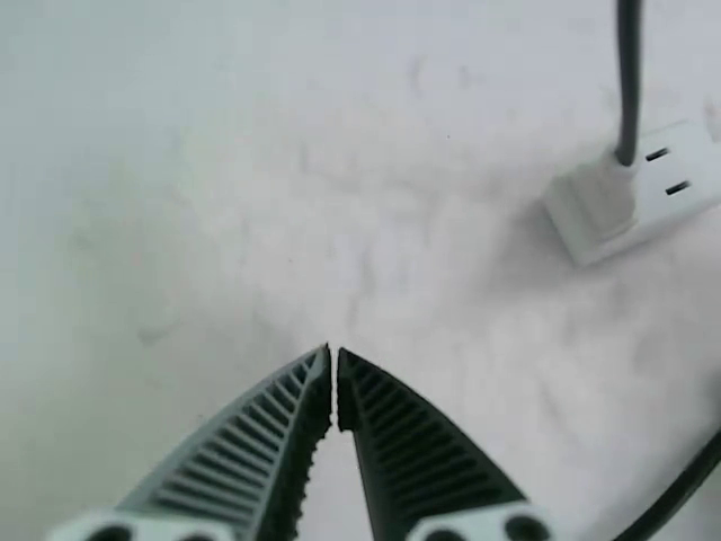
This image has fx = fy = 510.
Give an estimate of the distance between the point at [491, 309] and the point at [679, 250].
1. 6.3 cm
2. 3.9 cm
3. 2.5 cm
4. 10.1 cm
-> 1
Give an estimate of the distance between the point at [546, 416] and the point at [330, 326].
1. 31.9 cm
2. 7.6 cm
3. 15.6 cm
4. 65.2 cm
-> 2
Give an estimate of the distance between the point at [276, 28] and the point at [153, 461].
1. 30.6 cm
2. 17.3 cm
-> 2
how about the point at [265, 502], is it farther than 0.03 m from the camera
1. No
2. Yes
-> 2
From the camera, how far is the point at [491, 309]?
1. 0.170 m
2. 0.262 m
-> 1
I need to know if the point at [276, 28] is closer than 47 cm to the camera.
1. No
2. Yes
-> 2
